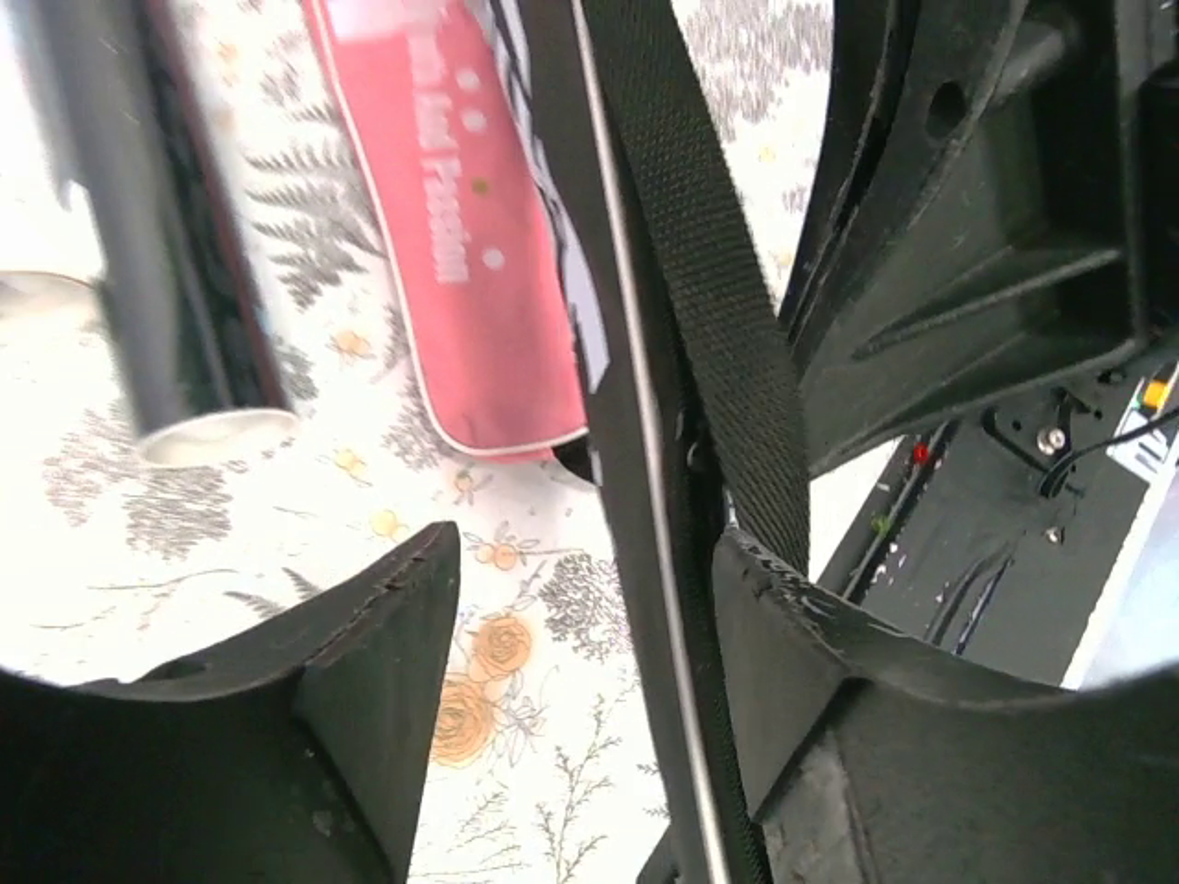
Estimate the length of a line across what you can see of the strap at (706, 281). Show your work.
True size ~ 1.9 cm
Edges: (670, 293), (758, 266)
Size in pixels = sqrt((758 - 670)**2 + (293 - 266)**2) = 92 px
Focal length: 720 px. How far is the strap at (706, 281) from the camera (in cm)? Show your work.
Depth = focal length * true size / size in pixels = 720 * 1.9 / 92 = 14.9 cm
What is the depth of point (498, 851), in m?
0.326
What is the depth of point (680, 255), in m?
0.153
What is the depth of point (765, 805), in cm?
10.7
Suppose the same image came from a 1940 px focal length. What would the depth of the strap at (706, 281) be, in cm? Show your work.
Depth = focal length * true size / size in pixels = 1940 * 1.9 / 92 = 40.1 cm
